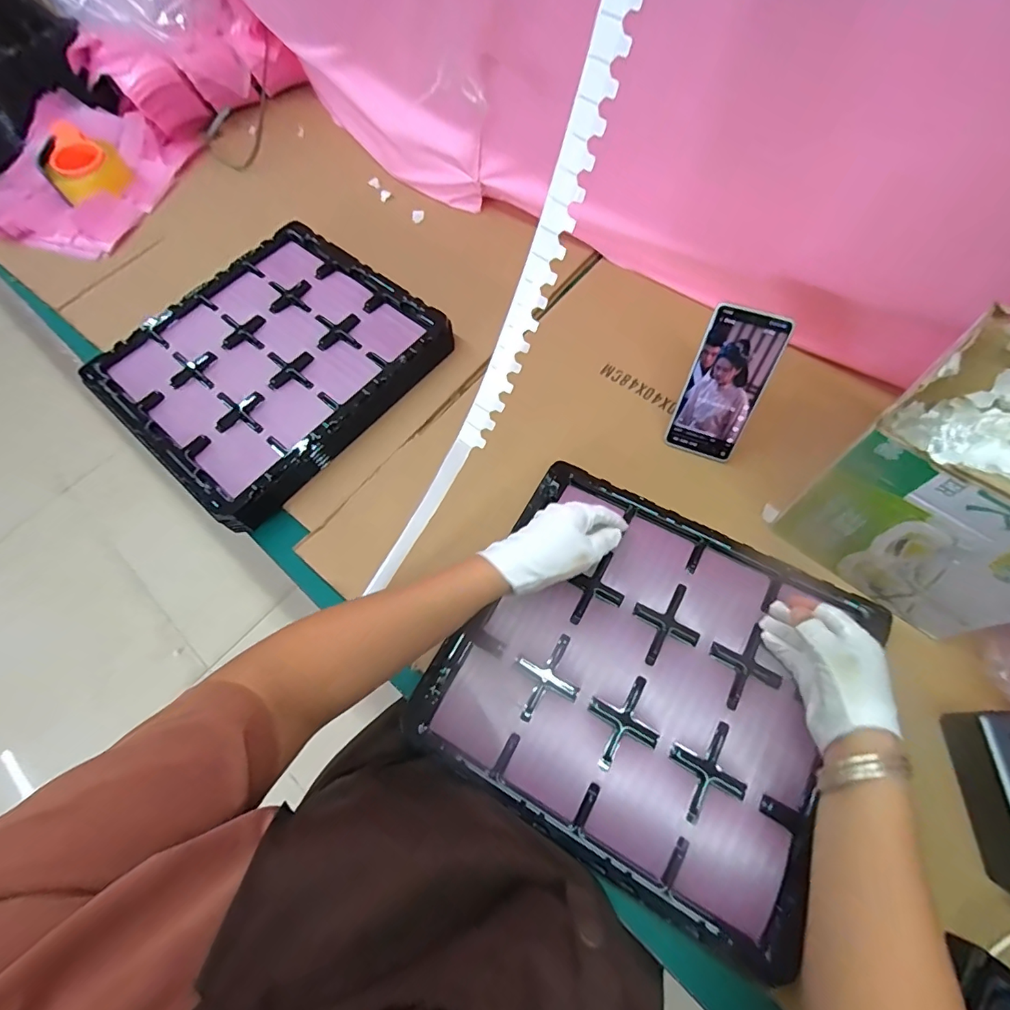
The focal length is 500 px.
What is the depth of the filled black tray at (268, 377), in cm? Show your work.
Edges: (156, 459), (369, 266)
Actual span parallel to the image plane ~ 38.8 cm
Span in the image = sqrt((369 - 156)**2 + (459 - 266)**2) = 287 px
Depth = focal length * actual span / span in the image = 500 * 38.8 / 287 = 67.6 cm
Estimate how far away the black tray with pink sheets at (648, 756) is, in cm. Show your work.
Edges: (409, 700), (803, 936)
Actual span parallel to the image plane ~ 45.0 cm
Span in the image = sqrt((803 - 409)**2 + (936 - 700)**2) = 459 px
Depth = focal length * actual span / span in the image = 500 * 45.0 / 459 = 49.0 cm
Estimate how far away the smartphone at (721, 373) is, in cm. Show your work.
Edges: (757, 311), (699, 455)
Actual span parallel to the image plane ~ 17.0 cm
Span in the image = sqrt((757 - 699)**2 + (455 - 311)**2) = 155 px
Depth = focal length * actual span / span in the image = 500 * 17.0 / 155 = 54.8 cm
